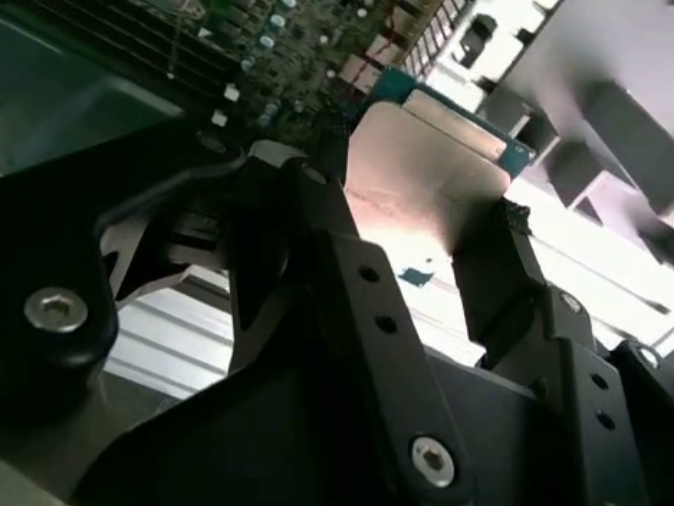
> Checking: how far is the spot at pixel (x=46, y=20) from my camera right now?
approx. 34.9 cm
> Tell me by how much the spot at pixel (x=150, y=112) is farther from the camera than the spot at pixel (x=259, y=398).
approx. 30.1 cm
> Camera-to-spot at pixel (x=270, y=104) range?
approx. 37.0 cm
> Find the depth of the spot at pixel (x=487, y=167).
approx. 13.9 cm
